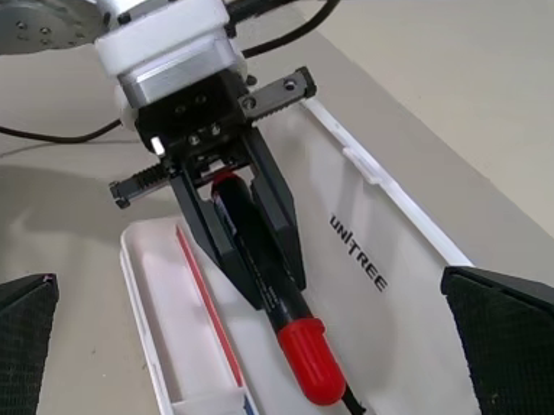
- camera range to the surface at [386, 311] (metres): 0.26
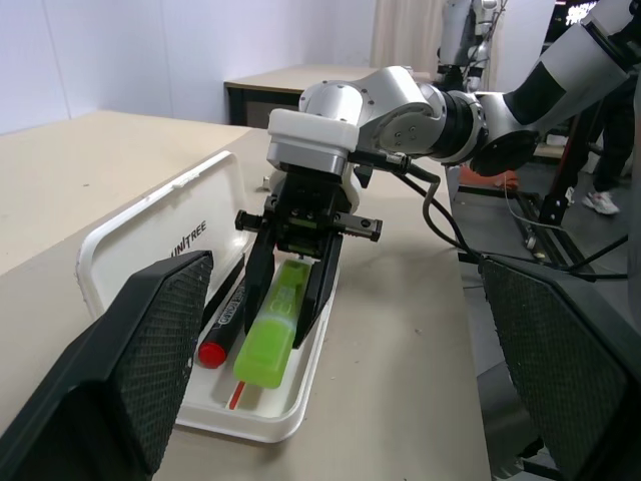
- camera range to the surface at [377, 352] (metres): 0.28
